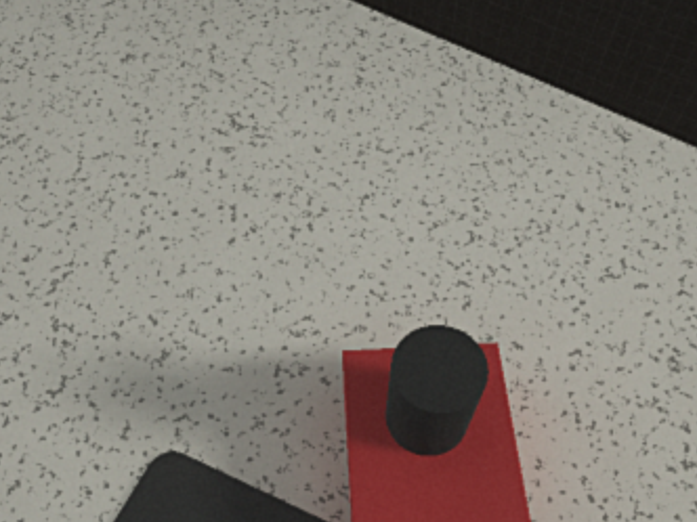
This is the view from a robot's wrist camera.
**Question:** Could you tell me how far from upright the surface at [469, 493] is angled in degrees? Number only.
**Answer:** 90

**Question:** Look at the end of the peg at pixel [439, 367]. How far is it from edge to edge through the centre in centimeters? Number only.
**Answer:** 2.7

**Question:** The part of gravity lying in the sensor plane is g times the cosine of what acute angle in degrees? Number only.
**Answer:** 56

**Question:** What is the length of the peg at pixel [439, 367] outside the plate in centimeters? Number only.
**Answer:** 3.7

